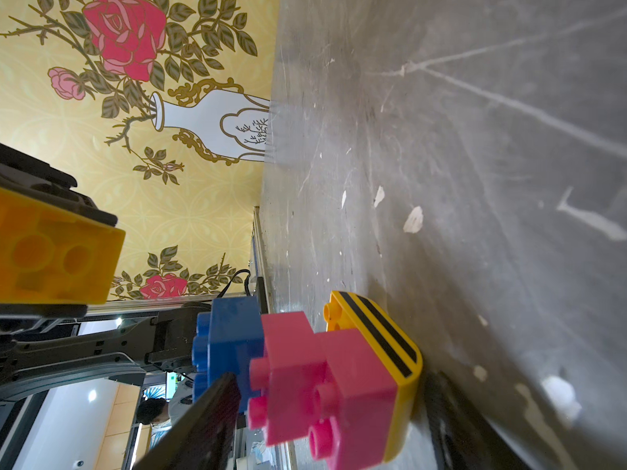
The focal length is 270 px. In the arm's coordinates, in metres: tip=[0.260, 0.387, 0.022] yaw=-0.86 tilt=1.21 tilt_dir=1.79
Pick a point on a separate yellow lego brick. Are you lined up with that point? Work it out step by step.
Separate yellow lego brick: pixel (351, 310)
Spot straight below the gripper: (329, 386)
Error right in the image ~ -0.007 m (measured parallel to the ground, though from here the point appears right of the landing spot)
Error up in the image ~ 0.023 m
Image right, in the arm's axes = (cos(yaw), sin(yaw)) = (cos(-0.86), sin(-0.86)) = (0.652, -0.758)
Image up, in the arm's axes = (-sin(yaw), cos(yaw)) = (0.758, 0.652)
Move = error right * image right + error up * image up = -0.007 * (0.652, -0.758) + 0.023 * (0.758, 0.652) = (0.013, 0.020) m
Goal = tip + move = (0.260, 0.387) + (0.013, 0.020) = (0.273, 0.407) m
Length of the move = sqrt(0.013**2 + 0.020**2) = 0.024 m
Lined up (within 0.02 m)? 0.024 >= 0.02, so no
